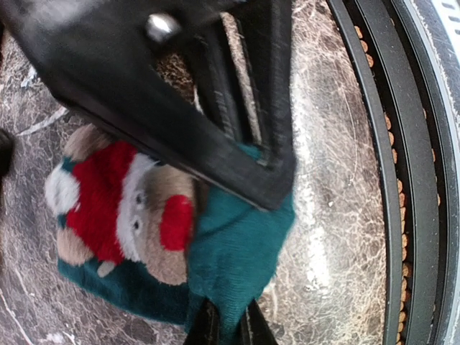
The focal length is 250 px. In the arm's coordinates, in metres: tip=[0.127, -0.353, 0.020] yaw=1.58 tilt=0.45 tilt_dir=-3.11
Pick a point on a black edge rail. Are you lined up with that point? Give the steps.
Black edge rail: pixel (390, 197)
Going straight down, the gripper lands at: (229, 302)
Error right in the picture ≈ 0.079 m
Error up in the picture ≈ 0.039 m
Picture right, in the arm's axes = (cos(yaw), sin(yaw)) = (cos(1.58), sin(1.58)) = (-0.009, 1.000)
Picture up, in the arm's axes = (-sin(yaw), cos(yaw)) = (-1.000, -0.009)
Move = error right × picture right + error up × picture up = 0.079 × (-0.009, 1.000) + 0.039 × (-1.000, -0.009) = (-0.040, 0.079) m
New position = tip + move = (0.127, -0.353) + (-0.040, 0.079) = (0.087, -0.274) m
Length of the move = √((-0.040)² + 0.079²) = 0.089 m
Lined up (within 0.02 m)? 0.089 ≥ 0.02, so no
